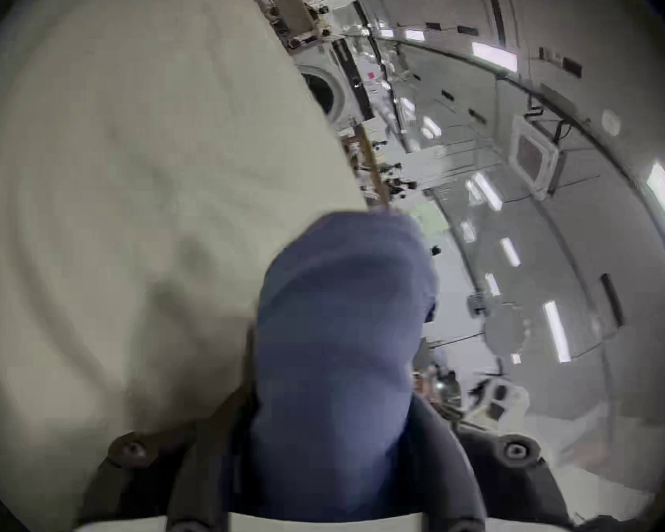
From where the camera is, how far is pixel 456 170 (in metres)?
6.19

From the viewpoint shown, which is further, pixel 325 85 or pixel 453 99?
pixel 453 99

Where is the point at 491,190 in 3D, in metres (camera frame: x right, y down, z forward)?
(3.772, -1.781, 4.244)

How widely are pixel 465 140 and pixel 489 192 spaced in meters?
2.96

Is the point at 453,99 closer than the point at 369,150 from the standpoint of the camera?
No

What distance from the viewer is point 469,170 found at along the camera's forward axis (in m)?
6.16

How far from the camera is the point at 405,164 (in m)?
6.24

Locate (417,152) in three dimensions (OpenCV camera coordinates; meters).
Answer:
(2.723, -3.576, 6.217)

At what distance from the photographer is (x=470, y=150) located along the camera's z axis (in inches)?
220.33

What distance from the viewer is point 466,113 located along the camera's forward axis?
6.14 meters

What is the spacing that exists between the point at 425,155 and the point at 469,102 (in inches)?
120.90

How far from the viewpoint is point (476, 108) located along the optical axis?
5356 mm

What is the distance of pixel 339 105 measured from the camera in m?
1.15

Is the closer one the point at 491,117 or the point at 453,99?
the point at 491,117

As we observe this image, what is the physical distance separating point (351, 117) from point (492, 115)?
23.368ft

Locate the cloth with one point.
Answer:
(337,331)

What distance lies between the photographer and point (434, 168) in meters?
6.20

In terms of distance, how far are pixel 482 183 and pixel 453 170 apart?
2.01 m
